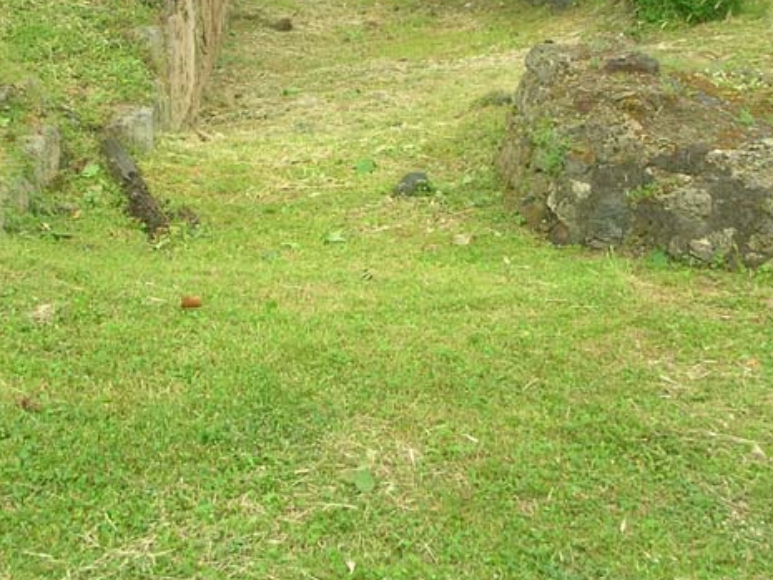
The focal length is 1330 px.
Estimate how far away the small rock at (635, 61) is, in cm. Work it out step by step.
Endpoints: (602, 61), (660, 64)
Real size ≈ 33.6 cm
Size in pixels = √((660 - 602)² + (64 - 61)²) = 58 px
Depth = focal length × real size / size in pixels = 1330 × 33.6 / 58 = 770.5 cm
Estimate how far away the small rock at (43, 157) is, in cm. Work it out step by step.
Endpoints: (43, 124), (43, 190)
Real size ≈ 39.1 cm
Size in pixels = 190 - 124 = 66 px
Depth = focal length × real size / size in pixels = 1330 × 39.1 / 66 = 787.9 cm
